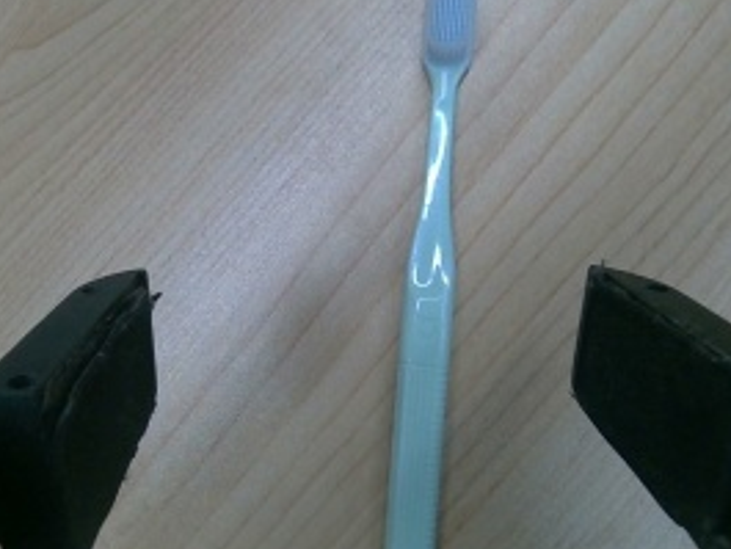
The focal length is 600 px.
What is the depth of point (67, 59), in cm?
17.0
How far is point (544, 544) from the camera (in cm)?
15.4
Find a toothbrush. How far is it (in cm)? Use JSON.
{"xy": [431, 313], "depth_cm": 15.3}
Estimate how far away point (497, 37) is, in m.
0.154
